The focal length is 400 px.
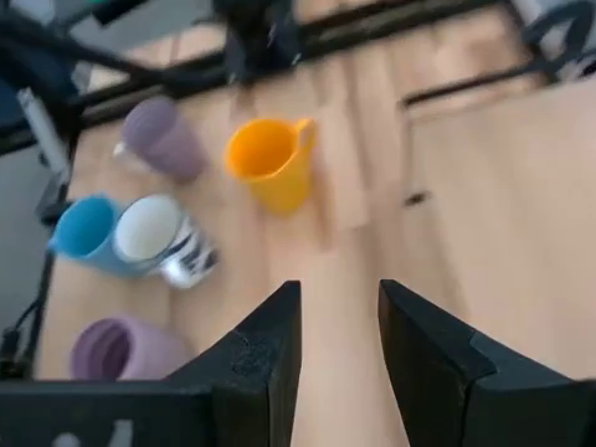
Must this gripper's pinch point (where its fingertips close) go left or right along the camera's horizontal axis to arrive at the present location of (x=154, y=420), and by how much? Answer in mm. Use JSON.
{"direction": "left", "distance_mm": 26}

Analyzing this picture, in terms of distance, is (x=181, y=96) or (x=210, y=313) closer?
(x=210, y=313)

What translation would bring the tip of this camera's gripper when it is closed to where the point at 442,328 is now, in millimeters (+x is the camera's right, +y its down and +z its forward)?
(15, 1, -33)

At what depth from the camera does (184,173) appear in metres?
0.582

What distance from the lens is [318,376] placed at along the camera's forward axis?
1.413ft

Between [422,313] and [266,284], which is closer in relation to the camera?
[422,313]

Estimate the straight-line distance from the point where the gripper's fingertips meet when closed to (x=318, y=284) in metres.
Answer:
0.373

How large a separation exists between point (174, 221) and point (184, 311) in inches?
5.23

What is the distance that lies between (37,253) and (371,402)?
1843mm

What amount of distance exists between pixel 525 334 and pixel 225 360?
0.264m

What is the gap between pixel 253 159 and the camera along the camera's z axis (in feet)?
1.701

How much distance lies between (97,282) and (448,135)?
1.628ft

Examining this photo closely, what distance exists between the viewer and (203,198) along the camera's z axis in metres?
0.586

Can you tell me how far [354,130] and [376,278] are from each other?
22.0 centimetres

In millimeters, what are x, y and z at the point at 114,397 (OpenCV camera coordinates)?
(-16, 15, 36)

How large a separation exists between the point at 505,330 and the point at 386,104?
0.386 metres

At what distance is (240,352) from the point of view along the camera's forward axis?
0.067 meters

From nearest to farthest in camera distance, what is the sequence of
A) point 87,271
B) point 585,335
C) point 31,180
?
point 585,335
point 87,271
point 31,180

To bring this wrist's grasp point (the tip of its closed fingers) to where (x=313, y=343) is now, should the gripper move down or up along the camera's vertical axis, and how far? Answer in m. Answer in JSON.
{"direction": "down", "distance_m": 0.114}

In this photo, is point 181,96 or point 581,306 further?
point 181,96

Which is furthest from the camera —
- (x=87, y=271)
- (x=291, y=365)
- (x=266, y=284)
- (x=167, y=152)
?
(x=87, y=271)

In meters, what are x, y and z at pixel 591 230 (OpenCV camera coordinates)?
(0.210, 0.005, 0.281)

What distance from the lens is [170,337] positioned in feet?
1.501

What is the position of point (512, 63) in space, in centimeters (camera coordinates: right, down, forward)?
(29.3, -21.8, 54.2)

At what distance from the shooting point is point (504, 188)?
1.026ft

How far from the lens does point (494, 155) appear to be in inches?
12.90

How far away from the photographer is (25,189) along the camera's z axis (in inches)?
79.00
